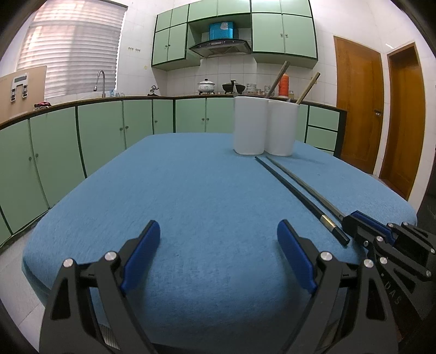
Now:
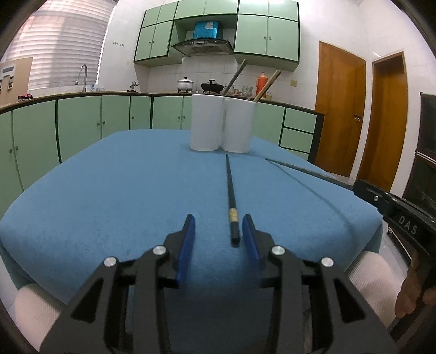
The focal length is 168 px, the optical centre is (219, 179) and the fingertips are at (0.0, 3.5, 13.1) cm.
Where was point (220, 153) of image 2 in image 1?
[265, 156]
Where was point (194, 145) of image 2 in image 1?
[238, 149]
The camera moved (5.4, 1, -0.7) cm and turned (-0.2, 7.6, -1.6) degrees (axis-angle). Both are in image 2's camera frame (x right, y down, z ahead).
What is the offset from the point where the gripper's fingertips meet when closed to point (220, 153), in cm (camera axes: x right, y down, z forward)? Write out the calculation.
Same point in image 1: (265, 156)
Lens distortion: too large to triangulate
Depth ≈ 36.3 cm
Right of the camera ≈ 0.2 cm
Down from the camera ≈ -5.8 cm
Offset = (right, down, depth) - fingertips = (0.2, -5.8, 36.3) - (0.0, 3.5, 13.1) = (0.2, -9.3, 23.2) cm
If I closed now, would that point be between the fingertips? no
